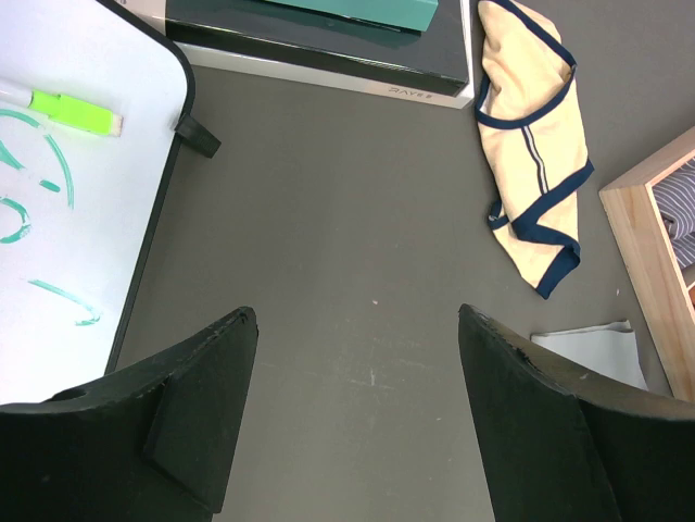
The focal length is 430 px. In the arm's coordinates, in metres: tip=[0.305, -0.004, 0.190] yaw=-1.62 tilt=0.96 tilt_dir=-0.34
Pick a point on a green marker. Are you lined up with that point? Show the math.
Green marker: pixel (71, 111)
Where the gripper would land if lowered straight down: (269, 296)
Error right in the image ≈ -0.111 m
Error up in the image ≈ 0.095 m
Image right, in the arm's axes = (cos(yaw), sin(yaw)) = (cos(-1.62), sin(-1.62)) = (-0.049, -0.999)
Image up, in the arm's axes = (-sin(yaw), cos(yaw)) = (0.999, -0.049)
Move = error right × image right + error up × image up = -0.111 × (-0.049, -0.999) + 0.095 × (0.999, -0.049) = (0.100, 0.106) m
Target = tip + move = (0.305, -0.004) + (0.100, 0.106) = (0.405, 0.102) m
Length of the move = √(0.100² + 0.106²) = 0.146 m
Lined up (within 0.02 m)? 0.146 ≥ 0.02, so no
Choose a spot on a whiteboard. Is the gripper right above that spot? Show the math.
Whiteboard: pixel (78, 190)
Where the gripper would land if lowered straight down: (269, 296)
Error right in the image ≈ -0.111 m
Error up in the image ≈ 0.060 m
Image right, in the arm's axes = (cos(yaw), sin(yaw)) = (cos(-1.62), sin(-1.62)) = (-0.049, -0.999)
Image up, in the arm's axes = (-sin(yaw), cos(yaw)) = (0.999, -0.049)
Move = error right × image right + error up × image up = -0.111 × (-0.049, -0.999) + 0.060 × (0.999, -0.049) = (0.065, 0.108) m
Target = tip + move = (0.305, -0.004) + (0.065, 0.108) = (0.370, 0.104) m
Length of the move = √(0.065² + 0.108²) = 0.126 m
Lined up (within 0.02 m)? 0.126 ≥ 0.02, so no
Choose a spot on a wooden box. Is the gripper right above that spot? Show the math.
Wooden box: pixel (659, 283)
Where the gripper would land if lowered straight down: (269, 296)
Error right in the image ≈ 0.380 m
Error up in the image ≈ 0.008 m
Image right, in the arm's axes = (cos(yaw), sin(yaw)) = (cos(-1.62), sin(-1.62)) = (-0.049, -0.999)
Image up, in the arm's axes = (-sin(yaw), cos(yaw)) = (0.999, -0.049)
Move = error right × image right + error up × image up = 0.380 × (-0.049, -0.999) + 0.008 × (0.999, -0.049) = (-0.011, -0.380) m
Target = tip + move = (0.305, -0.004) + (-0.011, -0.380) = (0.294, -0.384) m
Length of the move = √((-0.011)² + (-0.380)²) = 0.380 m
Lined up (within 0.02 m)? 0.380 ≥ 0.02, so no
